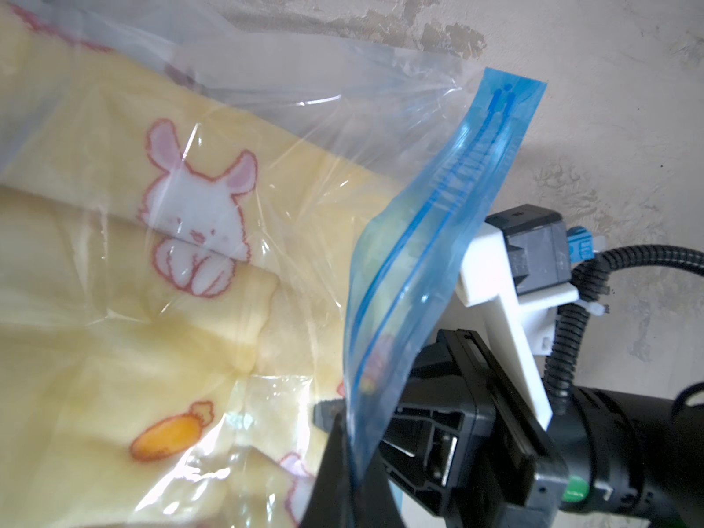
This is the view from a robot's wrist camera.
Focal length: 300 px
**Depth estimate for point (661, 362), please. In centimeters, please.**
28.9 centimetres

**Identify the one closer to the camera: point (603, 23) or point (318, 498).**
point (318, 498)

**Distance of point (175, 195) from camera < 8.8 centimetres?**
no

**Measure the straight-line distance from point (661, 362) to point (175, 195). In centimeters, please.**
43.5 centimetres

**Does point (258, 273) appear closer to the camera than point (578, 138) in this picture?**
yes

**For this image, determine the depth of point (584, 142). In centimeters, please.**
26.4 centimetres

